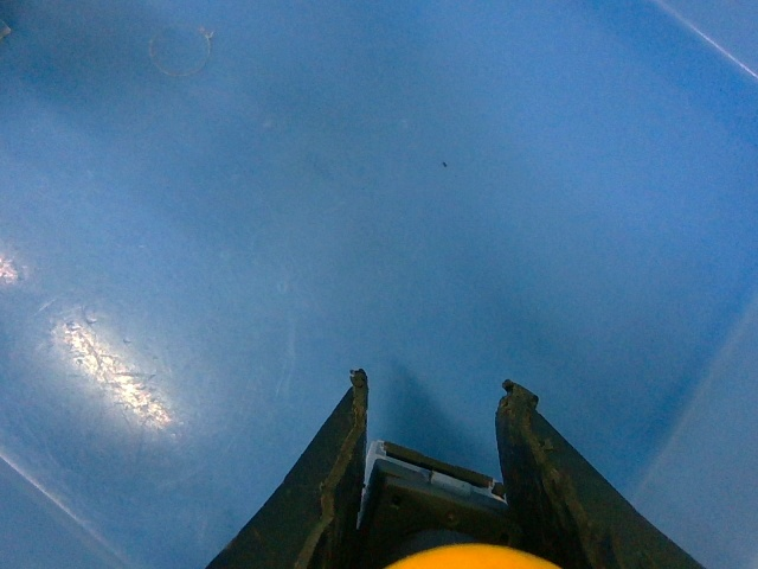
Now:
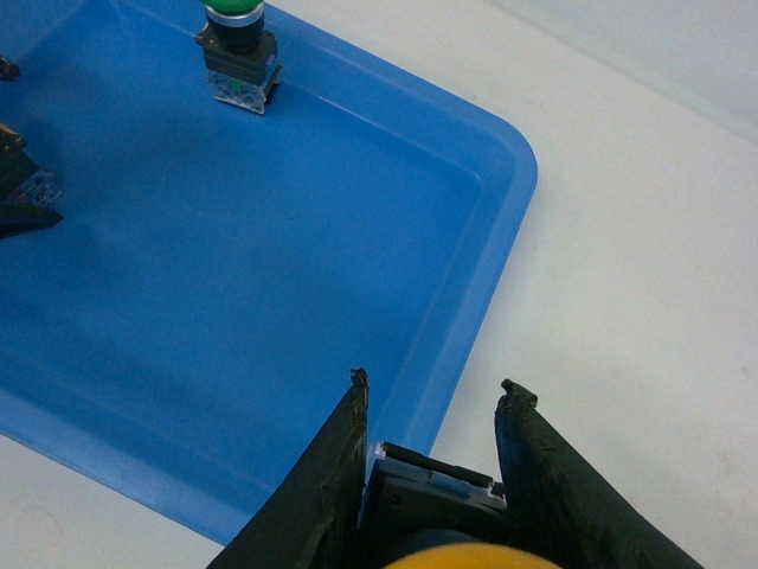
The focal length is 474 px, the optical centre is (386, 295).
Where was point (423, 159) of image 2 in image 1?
[729, 67]
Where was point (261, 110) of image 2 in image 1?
out of view
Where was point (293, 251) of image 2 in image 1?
[437, 221]
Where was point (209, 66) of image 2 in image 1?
out of view
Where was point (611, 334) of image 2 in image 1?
out of view
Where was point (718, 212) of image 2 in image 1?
out of view
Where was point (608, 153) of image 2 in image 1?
out of view
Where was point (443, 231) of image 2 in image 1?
[742, 232]
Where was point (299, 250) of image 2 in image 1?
[449, 221]
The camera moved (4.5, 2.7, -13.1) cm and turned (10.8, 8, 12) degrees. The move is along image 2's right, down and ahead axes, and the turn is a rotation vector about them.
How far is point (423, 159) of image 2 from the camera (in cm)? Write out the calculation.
In image 1: (729, 67)
Lens distortion: small
Corrected for the turn = (729, 67) rotated by (-10.8, -8, -12) degrees = (580, 132)
Parallax in x = 580 - 423 = 157 px
Pixels from centre = 580 - 386 = 194 px
Depth = (focal length × move right - pixels from centre × move ahead) / parallax = (474 × 4.5 - 194 × (-13.1)) / 157 = (2133 - (-2541.4)) / 157 = 4674.4 / 157 = 29.8 cm
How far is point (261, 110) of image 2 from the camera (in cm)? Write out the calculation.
In image 1: out of view, so can't triangulate
Estimated depth ≈ 28.1 cm
